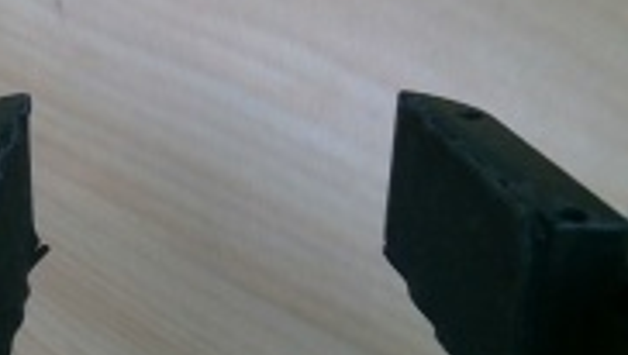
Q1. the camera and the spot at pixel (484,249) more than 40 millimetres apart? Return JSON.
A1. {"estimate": true}

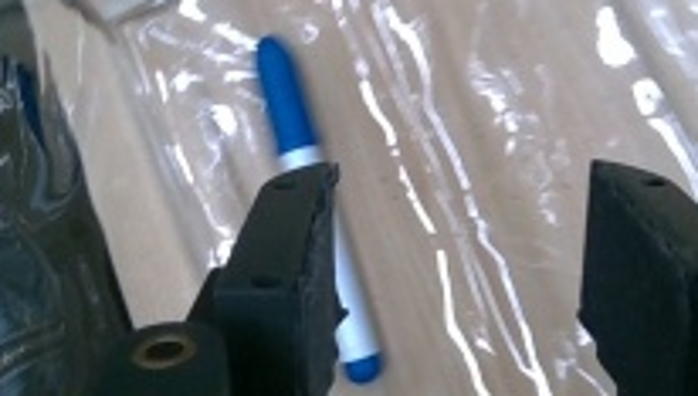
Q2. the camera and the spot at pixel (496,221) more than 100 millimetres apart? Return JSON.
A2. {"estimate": true}

